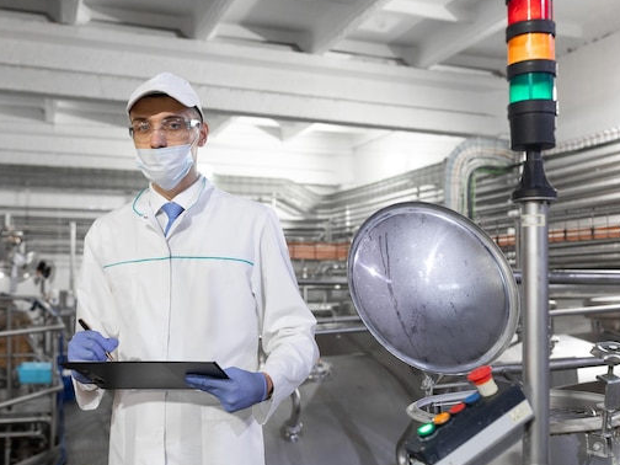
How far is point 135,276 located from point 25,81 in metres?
3.44

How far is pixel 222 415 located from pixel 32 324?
5077mm

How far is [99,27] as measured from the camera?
14.2ft

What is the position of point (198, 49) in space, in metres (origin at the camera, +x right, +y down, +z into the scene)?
(-0.71, -1.16, 4.38)

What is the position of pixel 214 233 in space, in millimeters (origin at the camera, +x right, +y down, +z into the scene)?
(-159, 1, 1142)

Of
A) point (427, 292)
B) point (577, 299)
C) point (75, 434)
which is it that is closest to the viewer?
point (427, 292)

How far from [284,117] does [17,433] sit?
256 centimetres

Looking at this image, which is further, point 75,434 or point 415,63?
point 415,63

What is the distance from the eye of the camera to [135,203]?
118cm

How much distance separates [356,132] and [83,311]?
6.98 m

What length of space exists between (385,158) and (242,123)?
1.60 metres

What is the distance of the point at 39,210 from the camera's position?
7.89m

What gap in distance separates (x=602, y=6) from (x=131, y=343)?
396cm

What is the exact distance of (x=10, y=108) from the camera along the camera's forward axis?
22.6 feet

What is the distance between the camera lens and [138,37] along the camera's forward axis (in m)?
4.26

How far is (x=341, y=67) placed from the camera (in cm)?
477

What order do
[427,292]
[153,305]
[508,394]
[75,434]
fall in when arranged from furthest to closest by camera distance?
[75,434]
[153,305]
[427,292]
[508,394]

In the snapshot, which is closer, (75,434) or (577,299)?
(75,434)

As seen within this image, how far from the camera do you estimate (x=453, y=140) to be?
6.75 m

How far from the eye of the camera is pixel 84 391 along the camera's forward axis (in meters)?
1.13

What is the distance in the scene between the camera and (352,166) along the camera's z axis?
835 cm

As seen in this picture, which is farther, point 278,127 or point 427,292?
point 278,127

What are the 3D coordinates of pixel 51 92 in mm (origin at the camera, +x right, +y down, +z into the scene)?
(-1564, -844, 4167)
